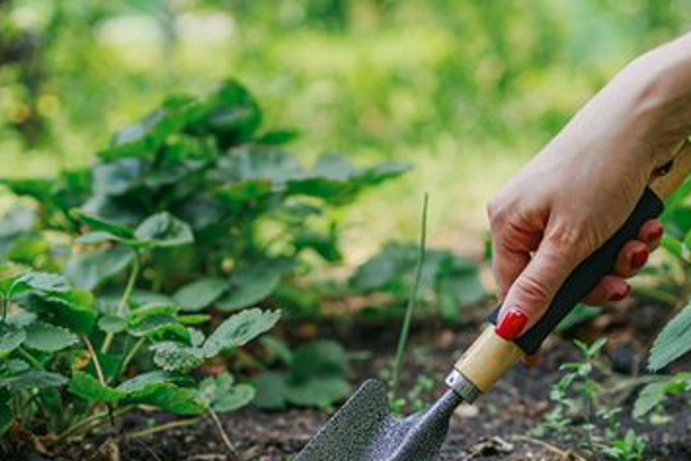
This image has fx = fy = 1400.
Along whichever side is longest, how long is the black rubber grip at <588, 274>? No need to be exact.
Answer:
92 mm
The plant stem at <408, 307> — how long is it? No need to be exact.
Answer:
106 mm
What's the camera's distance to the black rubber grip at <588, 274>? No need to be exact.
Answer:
638 mm
